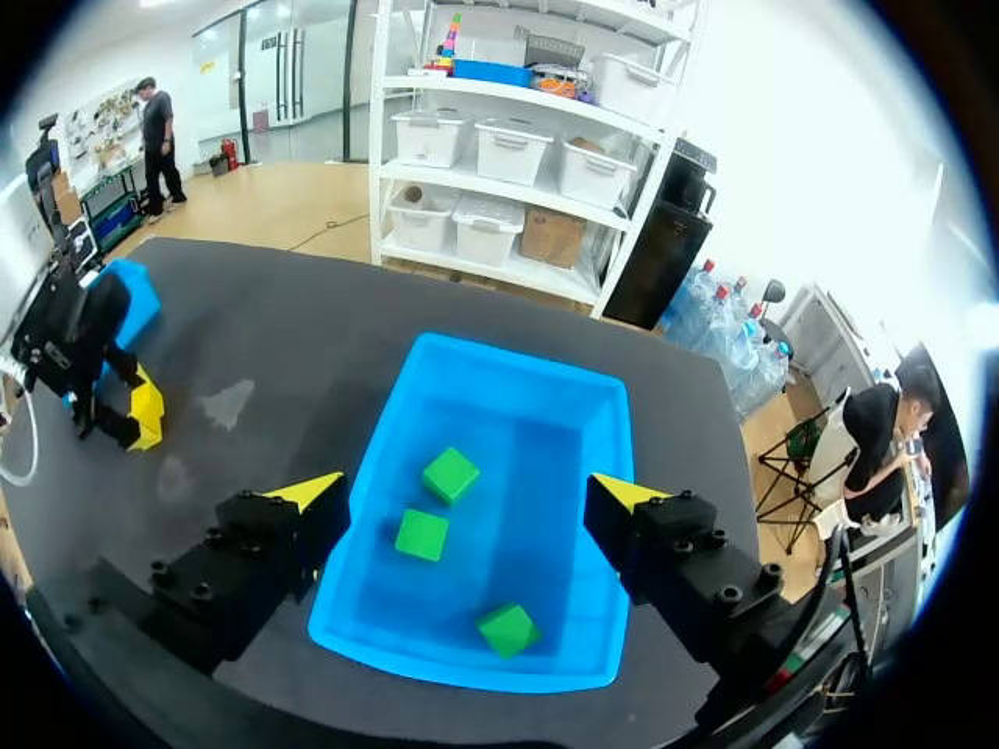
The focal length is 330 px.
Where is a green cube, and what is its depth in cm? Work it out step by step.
Pixel: (448, 476)
Opposite edges: (434, 462), (468, 490)
Size in pixels = sqrt((468 - 434)^2 + (490 - 462)^2) = 44 px
Actual size ≈ 3.2 cm
Depth = focal length * actual size / size in pixels = 330 * 3.2 / 44 = 24.0 cm
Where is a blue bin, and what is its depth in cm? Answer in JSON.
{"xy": [542, 425], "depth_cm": 29.0}
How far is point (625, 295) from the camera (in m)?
1.448
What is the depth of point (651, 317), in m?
1.495
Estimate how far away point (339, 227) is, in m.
1.816
